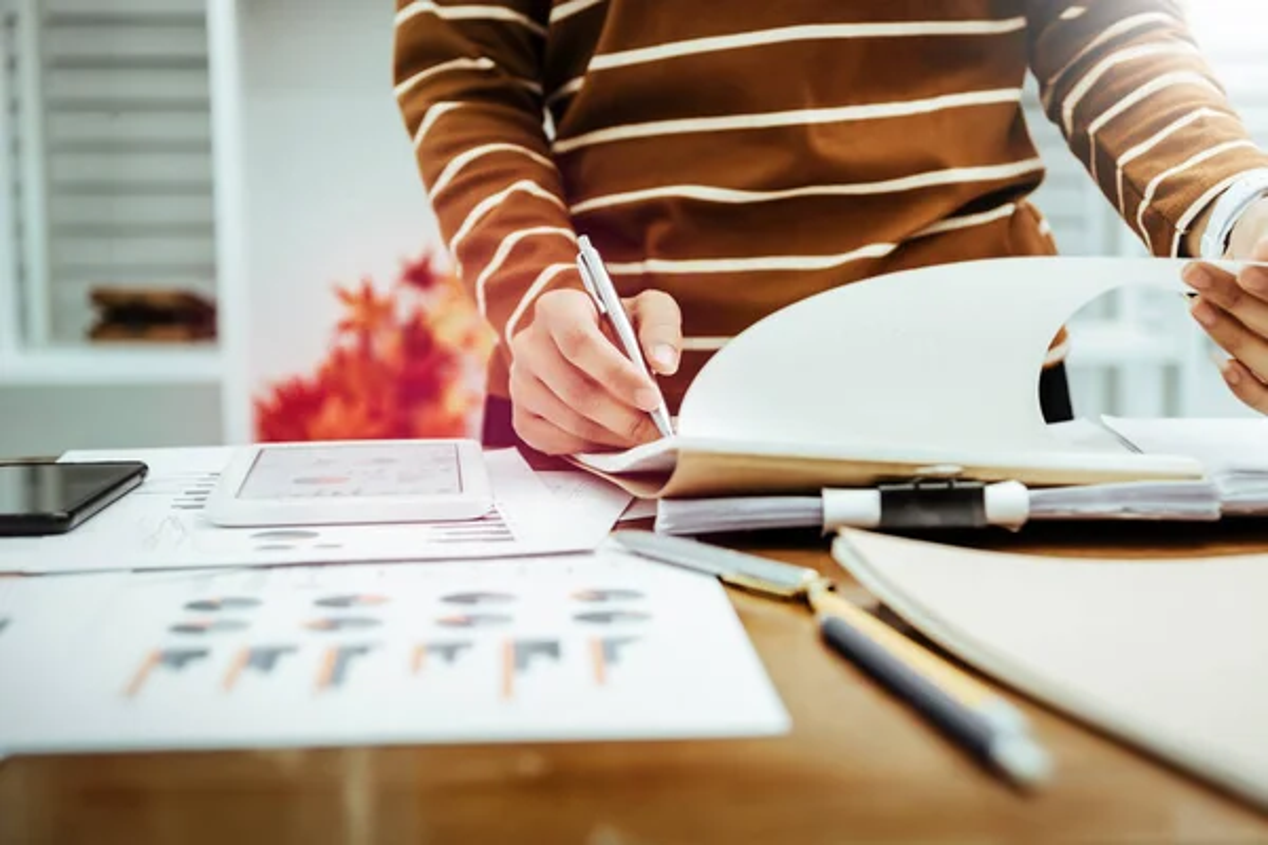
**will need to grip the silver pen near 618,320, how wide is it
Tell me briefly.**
10 millimetres wide.

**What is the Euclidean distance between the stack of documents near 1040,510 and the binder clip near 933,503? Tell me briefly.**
About 55 millimetres.

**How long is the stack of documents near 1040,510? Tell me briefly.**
Looks like 288 millimetres.

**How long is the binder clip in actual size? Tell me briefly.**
Around 53 millimetres, longest side.

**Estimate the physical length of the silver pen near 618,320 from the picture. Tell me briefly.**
Around 125 millimetres, longest side.

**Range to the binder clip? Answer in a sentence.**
It's roughly 860 millimetres from the lens.

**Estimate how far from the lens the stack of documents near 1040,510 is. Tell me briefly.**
862 millimetres, roughly.

